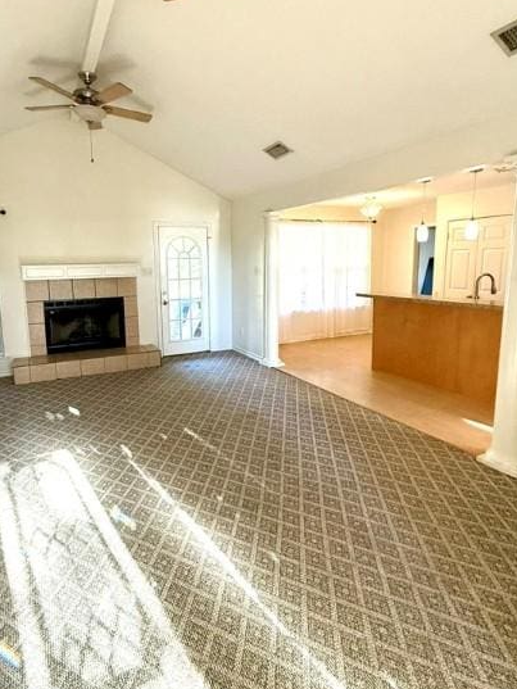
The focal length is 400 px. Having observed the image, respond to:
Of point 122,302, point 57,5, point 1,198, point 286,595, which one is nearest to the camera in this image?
point 286,595

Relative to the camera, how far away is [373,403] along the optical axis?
4.46 metres

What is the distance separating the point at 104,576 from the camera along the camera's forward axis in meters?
2.01

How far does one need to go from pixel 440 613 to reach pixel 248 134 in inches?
162

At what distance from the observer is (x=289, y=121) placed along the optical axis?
12.0 ft

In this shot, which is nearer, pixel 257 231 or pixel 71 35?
pixel 71 35

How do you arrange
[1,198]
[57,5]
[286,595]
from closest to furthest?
1. [286,595]
2. [57,5]
3. [1,198]

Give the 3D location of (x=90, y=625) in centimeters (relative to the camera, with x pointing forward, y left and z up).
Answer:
(175, 73, -120)

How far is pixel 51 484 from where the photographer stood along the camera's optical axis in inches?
108

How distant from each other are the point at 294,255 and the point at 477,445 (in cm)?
438

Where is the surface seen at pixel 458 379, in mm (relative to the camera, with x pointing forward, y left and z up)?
(4819, -2240, -361)

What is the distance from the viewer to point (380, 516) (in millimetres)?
2599

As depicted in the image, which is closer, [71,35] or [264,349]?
[71,35]

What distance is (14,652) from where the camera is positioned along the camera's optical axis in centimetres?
161

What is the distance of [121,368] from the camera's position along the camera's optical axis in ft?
18.0

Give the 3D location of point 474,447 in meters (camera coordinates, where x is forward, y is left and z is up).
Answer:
(3.53, -1.74, -0.82)

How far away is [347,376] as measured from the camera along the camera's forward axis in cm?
542

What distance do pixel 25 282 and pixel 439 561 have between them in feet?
17.3

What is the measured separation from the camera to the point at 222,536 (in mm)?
2345

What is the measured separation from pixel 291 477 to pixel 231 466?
1.51 ft

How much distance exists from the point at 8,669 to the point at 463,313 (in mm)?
4771

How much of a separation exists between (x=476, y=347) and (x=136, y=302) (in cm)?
442
